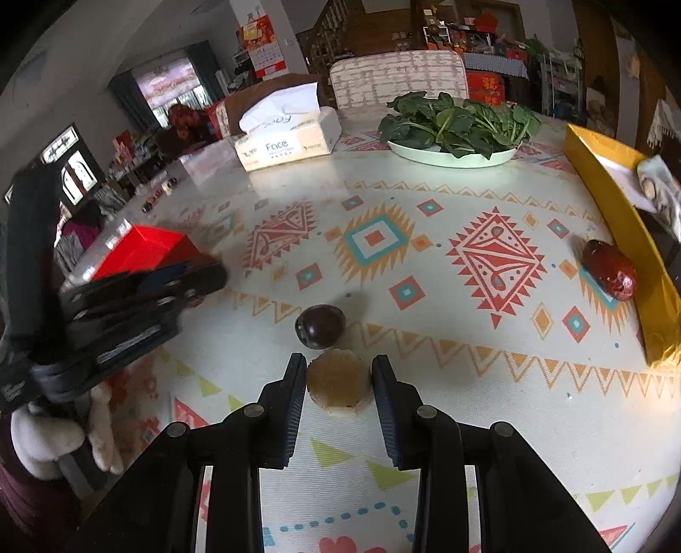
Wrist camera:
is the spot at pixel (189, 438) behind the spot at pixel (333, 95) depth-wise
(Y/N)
N
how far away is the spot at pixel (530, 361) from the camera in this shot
4.1 inches
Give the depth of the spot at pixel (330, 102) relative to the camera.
26.6 inches
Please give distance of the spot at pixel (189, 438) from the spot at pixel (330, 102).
35.6 inches
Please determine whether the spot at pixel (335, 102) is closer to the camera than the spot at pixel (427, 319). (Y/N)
N
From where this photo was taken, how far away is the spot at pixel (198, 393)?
5.8 inches
